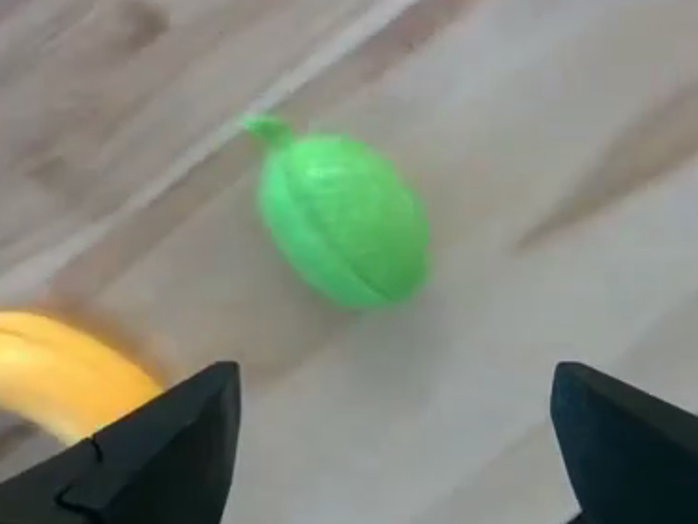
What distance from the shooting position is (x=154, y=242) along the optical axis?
23.2 cm

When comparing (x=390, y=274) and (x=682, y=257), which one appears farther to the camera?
(x=682, y=257)

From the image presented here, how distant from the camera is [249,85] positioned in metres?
0.23

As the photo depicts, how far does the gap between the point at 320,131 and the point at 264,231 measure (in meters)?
0.04

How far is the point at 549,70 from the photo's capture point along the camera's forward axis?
0.817ft

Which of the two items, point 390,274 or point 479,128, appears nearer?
point 390,274

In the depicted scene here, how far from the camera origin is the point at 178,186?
0.759ft

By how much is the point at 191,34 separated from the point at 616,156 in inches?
7.06

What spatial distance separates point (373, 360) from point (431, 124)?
99 mm

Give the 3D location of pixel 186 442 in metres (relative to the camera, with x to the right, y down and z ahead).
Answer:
(-0.021, 0.023, 0.077)

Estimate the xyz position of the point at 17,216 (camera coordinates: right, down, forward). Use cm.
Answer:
(-12.2, -1.7, 22.3)

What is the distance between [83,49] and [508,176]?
0.557 ft

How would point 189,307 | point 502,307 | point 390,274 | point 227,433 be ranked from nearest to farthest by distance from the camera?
point 227,433 < point 390,274 < point 189,307 < point 502,307

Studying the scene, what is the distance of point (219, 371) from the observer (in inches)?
3.91

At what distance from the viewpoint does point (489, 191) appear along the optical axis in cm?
25.1

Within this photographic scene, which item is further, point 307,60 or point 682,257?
point 682,257

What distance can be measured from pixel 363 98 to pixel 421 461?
155mm

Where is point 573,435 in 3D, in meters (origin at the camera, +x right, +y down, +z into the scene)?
(0.037, 0.029, 0.099)

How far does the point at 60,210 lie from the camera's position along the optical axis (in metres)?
0.23

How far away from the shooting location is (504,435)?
0.876 ft

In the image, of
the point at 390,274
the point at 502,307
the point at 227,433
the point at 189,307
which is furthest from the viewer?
the point at 502,307

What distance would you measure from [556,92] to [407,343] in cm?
12.0

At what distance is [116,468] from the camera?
65 millimetres
